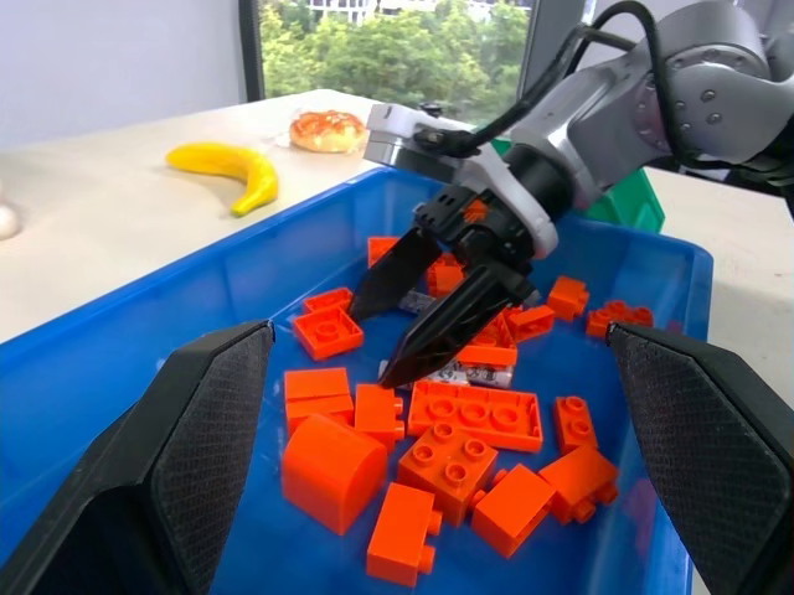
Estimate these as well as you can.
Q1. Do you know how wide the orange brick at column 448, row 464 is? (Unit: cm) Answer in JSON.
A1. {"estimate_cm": 3.0}

